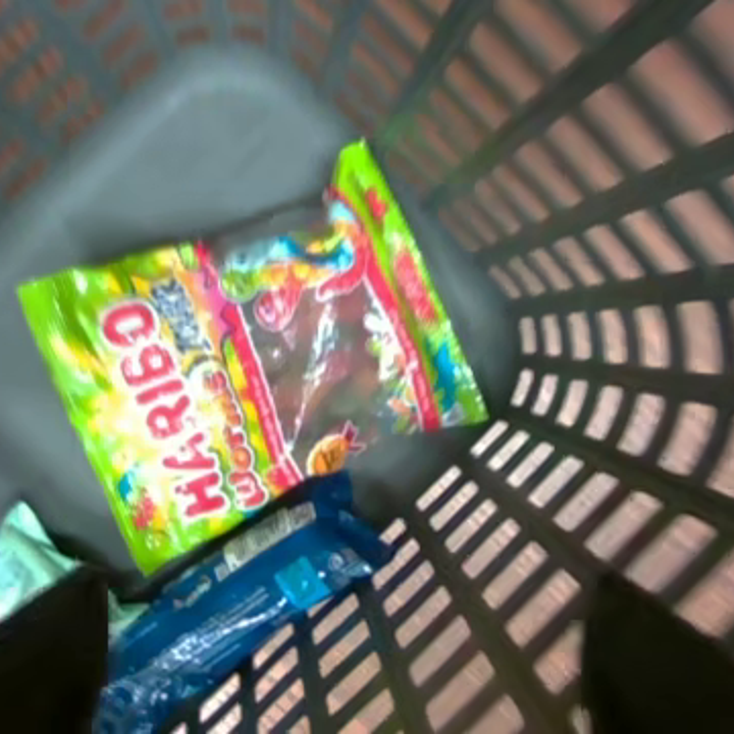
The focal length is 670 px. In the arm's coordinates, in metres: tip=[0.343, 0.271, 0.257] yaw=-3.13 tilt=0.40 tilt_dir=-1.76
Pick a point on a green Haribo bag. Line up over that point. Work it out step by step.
Green Haribo bag: pixel (245, 349)
Going straight down, the gripper lands at: (296, 409)
Error right in the image ≈ -0.024 m
Error up in the image ≈ 0.028 m
Image right, in the arm's axes = (cos(yaw), sin(yaw)) = (cos(-3.13), sin(-3.13)) = (-1.000, -0.012)
Image up, in the arm's axes = (-sin(yaw), cos(yaw)) = (0.012, -1.000)
Move = error right * image right + error up * image up = -0.024 * (-1.000, -0.012) + 0.028 * (0.012, -1.000) = (0.024, -0.028) m
Target = tip + move = (0.343, 0.271) + (0.024, -0.028) = (0.367, 0.243) m
Distance to move = sqrt(0.024^2 + (-0.028)^2) = 0.037 m
Already lined up (within 0.02 m)? 0.037 >= 0.02, so no
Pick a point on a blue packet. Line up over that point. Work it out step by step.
Blue packet: pixel (235, 592)
Going straight down, the gripper lands at: (296, 409)
Error right in the image ≈ -0.027 m
Error up in the image ≈ -0.081 m
Image right, in the arm's axes = (cos(yaw), sin(yaw)) = (cos(-3.13), sin(-3.13)) = (-1.000, -0.012)
Image up, in the arm's axes = (-sin(yaw), cos(yaw)) = (0.012, -1.000)
Move = error right * image right + error up * image up = -0.027 * (-1.000, -0.012) + (-0.081) * (0.012, -1.000) = (0.026, 0.081) m
Target = tip + move = (0.343, 0.271) + (0.026, 0.081) = (0.369, 0.352) m
Distance to move = sqrt(0.026^2 + 0.081^2) = 0.085 m
Already lined up (within 0.02 m)? 0.085 >= 0.02, so no
